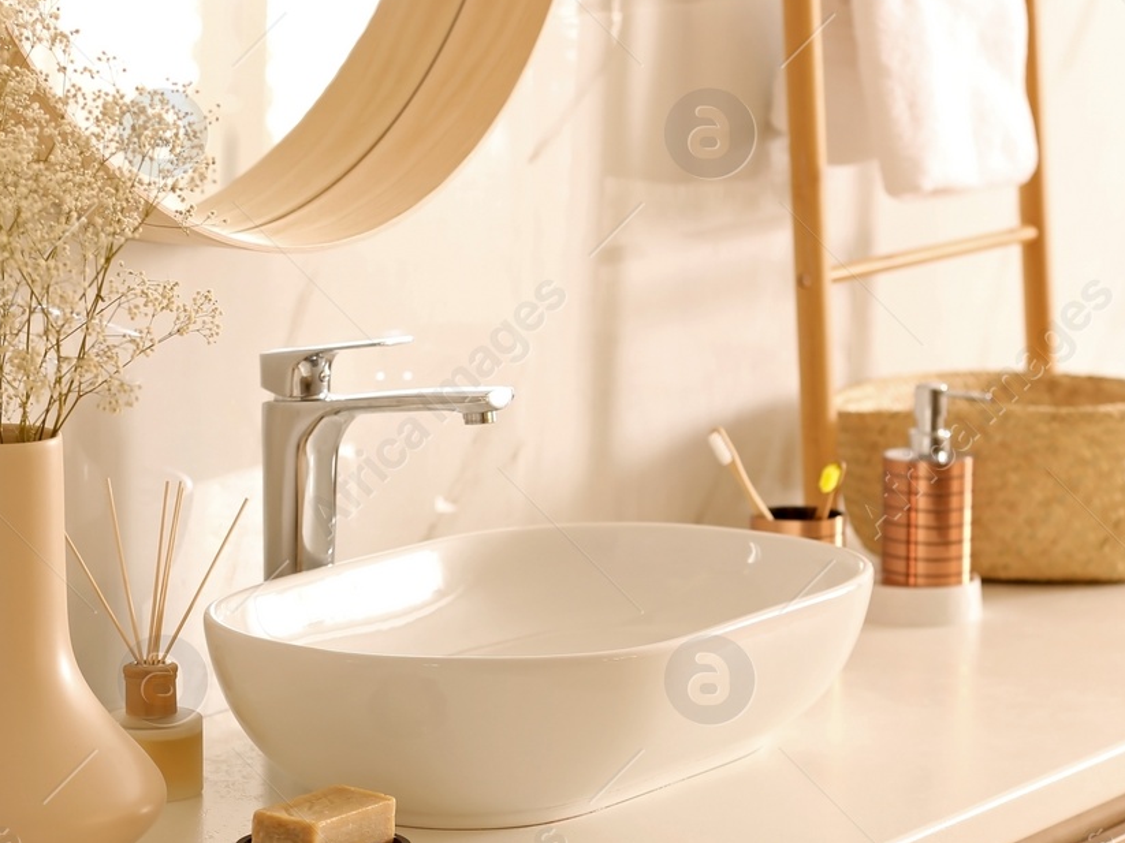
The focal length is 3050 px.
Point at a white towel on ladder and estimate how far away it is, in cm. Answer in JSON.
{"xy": [941, 58], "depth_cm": 248.3}
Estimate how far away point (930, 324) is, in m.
2.720
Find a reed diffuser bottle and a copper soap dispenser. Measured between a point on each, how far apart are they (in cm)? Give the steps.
Reed diffuser bottle: pixel (159, 648), depth ≈ 197.0 cm
Copper soap dispenser: pixel (928, 521), depth ≈ 229.7 cm
Difference in the image plane ≈ 55.3 cm
Depth difference = 229.7 - 197.0 = 32.7 cm
Straight-line distance = √(difference in the image plane² + depth difference²) = √(55.3² + 32.7²) = 64.2 cm
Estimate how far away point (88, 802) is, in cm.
171.3
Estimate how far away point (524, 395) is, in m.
2.287
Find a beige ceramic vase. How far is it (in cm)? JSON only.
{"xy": [0, 702], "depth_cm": 171.9}
